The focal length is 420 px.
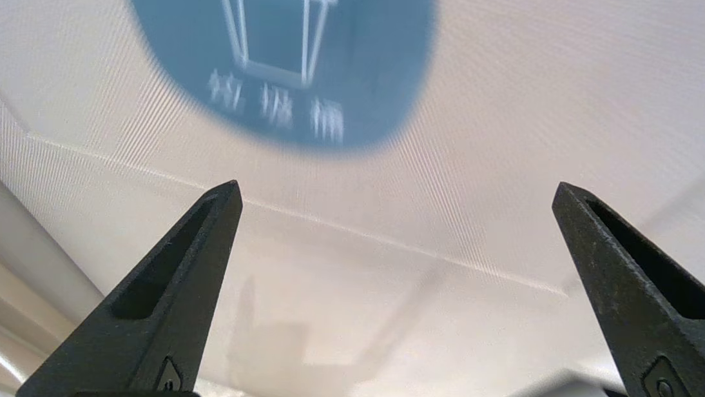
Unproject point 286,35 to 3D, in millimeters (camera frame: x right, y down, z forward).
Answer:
(-23, -56, 147)

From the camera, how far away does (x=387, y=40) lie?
0.459 feet

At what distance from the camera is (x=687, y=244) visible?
0.605 feet

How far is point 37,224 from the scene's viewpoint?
0.31 m

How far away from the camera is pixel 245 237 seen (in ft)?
0.88

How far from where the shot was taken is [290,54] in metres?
0.15

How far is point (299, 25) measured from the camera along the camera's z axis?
14.3cm

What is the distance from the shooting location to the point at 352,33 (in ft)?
0.46

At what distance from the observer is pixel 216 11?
0.14 m

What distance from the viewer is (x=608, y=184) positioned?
0.551 feet
